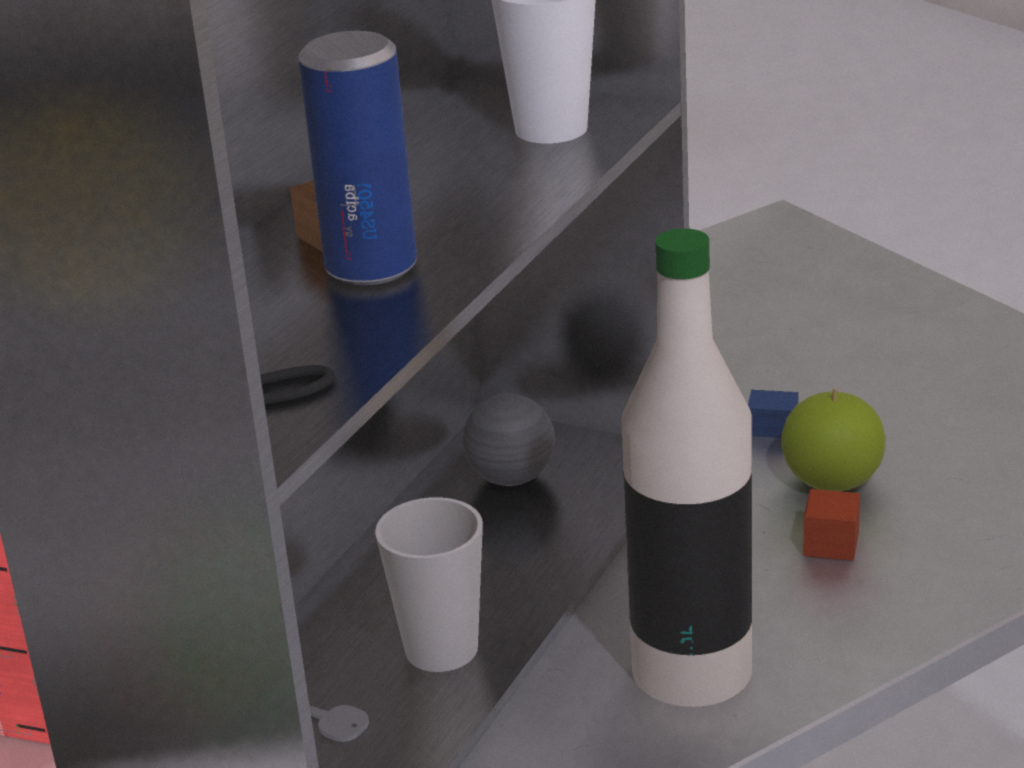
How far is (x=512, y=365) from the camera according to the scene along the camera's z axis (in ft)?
4.809

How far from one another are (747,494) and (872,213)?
9.590ft

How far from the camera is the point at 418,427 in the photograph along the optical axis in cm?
140.7

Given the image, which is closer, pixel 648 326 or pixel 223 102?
pixel 223 102

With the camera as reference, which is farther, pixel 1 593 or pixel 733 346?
pixel 733 346

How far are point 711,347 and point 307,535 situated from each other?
0.339m

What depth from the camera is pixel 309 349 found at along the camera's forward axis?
102.2 cm

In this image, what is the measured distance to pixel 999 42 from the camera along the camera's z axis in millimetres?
4762

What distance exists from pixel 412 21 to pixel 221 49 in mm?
224

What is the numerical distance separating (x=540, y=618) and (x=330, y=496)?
0.169m

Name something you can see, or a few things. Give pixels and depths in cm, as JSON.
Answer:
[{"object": "block", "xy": [770, 411], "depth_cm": 144.1}, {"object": "bottle", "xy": [688, 497], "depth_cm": 110.9}]

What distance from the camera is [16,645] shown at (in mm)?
1158

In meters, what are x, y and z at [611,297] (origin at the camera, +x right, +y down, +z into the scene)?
(0.072, -0.063, 1.394)

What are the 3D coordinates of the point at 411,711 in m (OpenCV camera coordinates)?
(-0.062, 0.202, 1.185)

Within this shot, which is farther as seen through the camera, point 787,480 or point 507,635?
point 787,480

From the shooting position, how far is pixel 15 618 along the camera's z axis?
45.14 inches

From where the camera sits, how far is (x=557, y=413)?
4.818 feet

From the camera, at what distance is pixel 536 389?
146.6 cm
